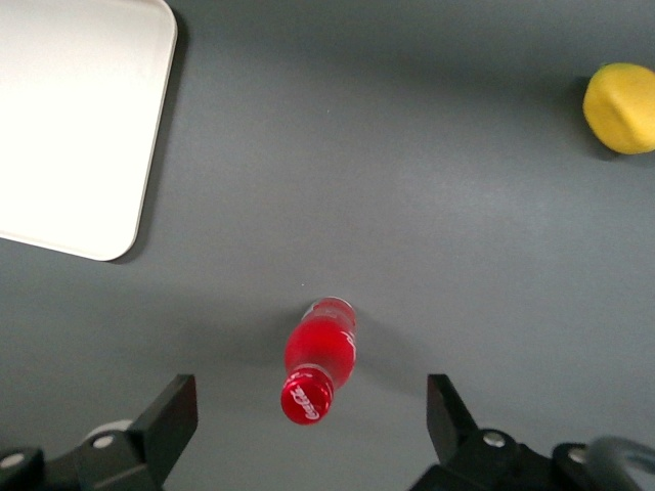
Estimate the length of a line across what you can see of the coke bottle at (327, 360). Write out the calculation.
True size ~ 4.8 cm
Edge pixels: (285, 357), (354, 363)
Size in pixels = sqrt((354 - 285)**2 + (363 - 357)**2) = 69 px
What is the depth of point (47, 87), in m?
0.40
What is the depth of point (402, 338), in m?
0.39
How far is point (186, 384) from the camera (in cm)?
13.4
